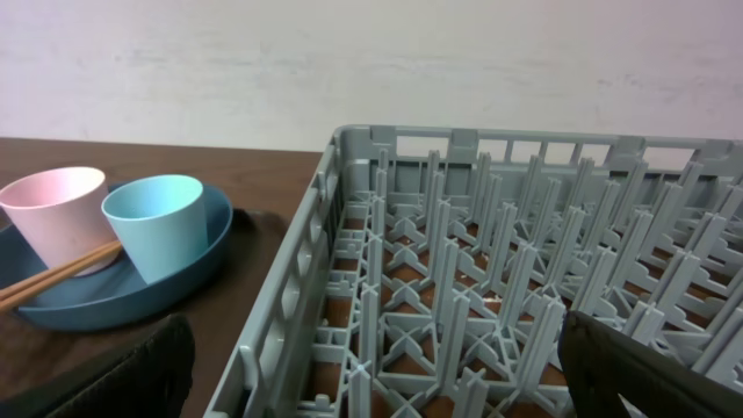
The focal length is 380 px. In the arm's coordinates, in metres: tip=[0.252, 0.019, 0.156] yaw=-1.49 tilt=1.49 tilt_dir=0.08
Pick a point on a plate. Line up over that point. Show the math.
Plate: at (63, 311)
Spot straight below the gripper: below the image
Gap right in the image ~ -0.217 m
Gap up in the image ~ 0.127 m
Image right, in the arm's axes = (cos(yaw), sin(yaw)) = (cos(-1.49), sin(-1.49)) = (0.081, -0.997)
Image up, in the arm's axes = (-sin(yaw), cos(yaw)) = (0.997, 0.081)
Move = gap right * image right + gap up * image up = -0.217 * (0.081, -0.997) + 0.127 * (0.997, 0.081) = (0.109, 0.227) m
Target = tip + move = (0.252, 0.019) + (0.109, 0.227) = (0.361, 0.246) m
Distance to move = sqrt(0.109**2 + 0.227**2) = 0.252 m
Already lined up (within 0.02 m)? 0.252 >= 0.02, so no
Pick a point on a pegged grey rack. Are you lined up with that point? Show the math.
Pegged grey rack: at (447, 247)
Spot straight below the gripper: below the image
Gap right in the image ~ 0.053 m
Gap up in the image ~ 0.152 m
Image right, in the arm's axes = (cos(yaw), sin(yaw)) = (cos(-1.49), sin(-1.49)) = (0.081, -0.997)
Image up, in the arm's axes = (-sin(yaw), cos(yaw)) = (0.997, 0.081)
Move = gap right * image right + gap up * image up = 0.053 * (0.081, -0.997) + 0.152 * (0.997, 0.081) = (0.156, -0.041) m
Target = tip + move = (0.252, 0.019) + (0.156, -0.041) = (0.408, -0.022) m
Distance to move = sqrt(0.156**2 + (-0.041)**2) = 0.161 m
Lined up (within 0.02 m)? 0.161 >= 0.02, so no
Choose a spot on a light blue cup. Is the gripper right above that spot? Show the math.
Light blue cup: at (145, 197)
Spot straight below the gripper: below the image
Gap right in the image ~ -0.199 m
Gap up in the image ~ 0.226 m
Image right, in the arm's axes = (cos(yaw), sin(yaw)) = (cos(-1.49), sin(-1.49)) = (0.081, -0.997)
Image up, in the arm's axes = (-sin(yaw), cos(yaw)) = (0.997, 0.081)
Move = gap right * image right + gap up * image up = -0.199 * (0.081, -0.997) + 0.226 * (0.997, 0.081) = (0.209, 0.217) m
Target = tip + move = (0.252, 0.019) + (0.209, 0.217) = (0.461, 0.236) m
Distance to move = sqrt(0.209**2 + 0.217**2) = 0.301 m
Lined up (within 0.02 m)? 0.301 >= 0.02, so no
